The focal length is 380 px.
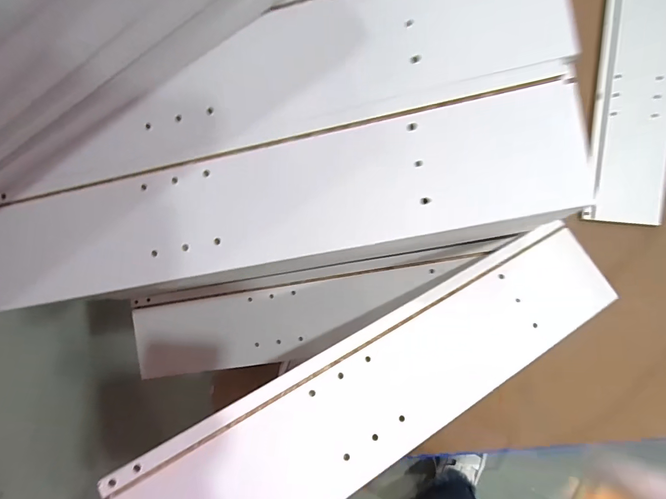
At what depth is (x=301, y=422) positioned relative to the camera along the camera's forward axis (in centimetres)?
35.0

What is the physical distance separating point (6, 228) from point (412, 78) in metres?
0.420

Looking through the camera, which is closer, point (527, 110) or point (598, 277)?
point (527, 110)

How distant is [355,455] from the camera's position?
344 mm

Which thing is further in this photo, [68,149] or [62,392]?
[62,392]

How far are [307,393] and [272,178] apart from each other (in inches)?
8.00

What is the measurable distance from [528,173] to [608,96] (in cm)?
50.5

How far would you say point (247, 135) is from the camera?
1.181 ft

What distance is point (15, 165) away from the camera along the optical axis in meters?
0.360

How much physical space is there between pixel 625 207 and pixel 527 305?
37.3cm

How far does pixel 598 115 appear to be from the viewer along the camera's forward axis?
67.0 cm

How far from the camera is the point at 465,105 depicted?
325 millimetres

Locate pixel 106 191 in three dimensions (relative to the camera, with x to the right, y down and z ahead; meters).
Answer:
(-0.216, -0.054, 0.368)

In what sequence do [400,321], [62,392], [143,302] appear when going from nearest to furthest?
[400,321], [143,302], [62,392]

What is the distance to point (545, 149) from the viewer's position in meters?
0.318

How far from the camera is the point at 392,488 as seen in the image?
0.840 metres

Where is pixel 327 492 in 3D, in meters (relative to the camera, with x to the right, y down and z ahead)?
(-0.005, 0.215, 0.330)

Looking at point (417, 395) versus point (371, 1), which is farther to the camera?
point (417, 395)

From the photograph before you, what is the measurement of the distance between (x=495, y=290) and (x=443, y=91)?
0.750 feet

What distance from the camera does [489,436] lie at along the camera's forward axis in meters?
0.772

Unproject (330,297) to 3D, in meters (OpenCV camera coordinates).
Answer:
(-0.004, 0.067, 0.521)

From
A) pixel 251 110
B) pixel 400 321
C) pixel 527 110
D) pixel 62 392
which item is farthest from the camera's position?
pixel 62 392

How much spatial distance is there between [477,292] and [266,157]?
27.1 cm
